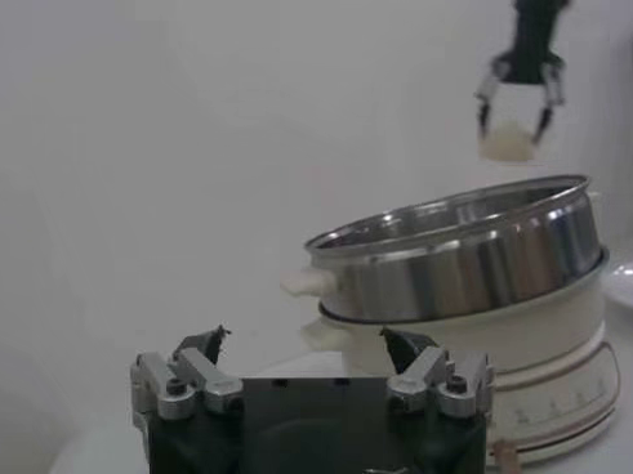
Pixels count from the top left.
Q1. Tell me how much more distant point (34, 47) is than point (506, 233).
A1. ~27.3 centimeters.

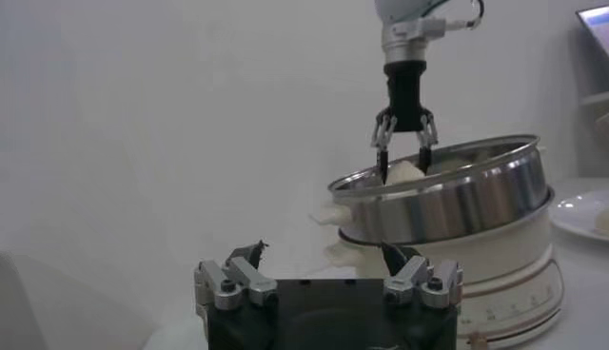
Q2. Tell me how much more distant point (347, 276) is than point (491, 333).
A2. ~37.5 centimeters.

